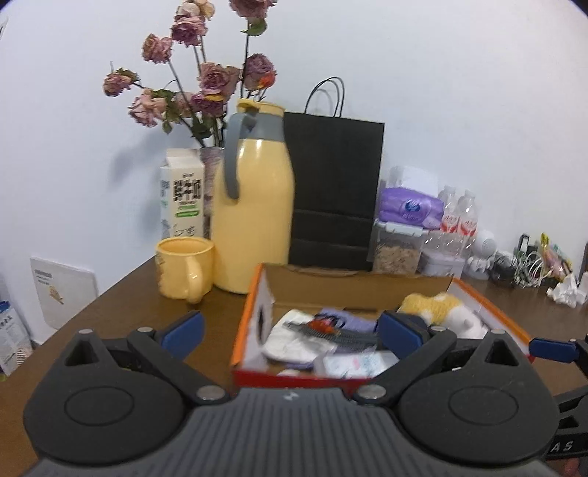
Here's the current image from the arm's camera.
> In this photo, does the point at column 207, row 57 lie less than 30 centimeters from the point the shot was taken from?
No.
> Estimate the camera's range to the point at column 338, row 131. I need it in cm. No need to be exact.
Close to 51 centimeters.
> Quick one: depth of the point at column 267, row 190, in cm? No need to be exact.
The point at column 267, row 190 sits about 41 centimeters away.
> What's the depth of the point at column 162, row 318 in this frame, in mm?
Roughly 344 millimeters.
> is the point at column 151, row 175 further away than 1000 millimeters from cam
No.
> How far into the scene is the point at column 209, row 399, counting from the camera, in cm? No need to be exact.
Roughly 6 centimeters.
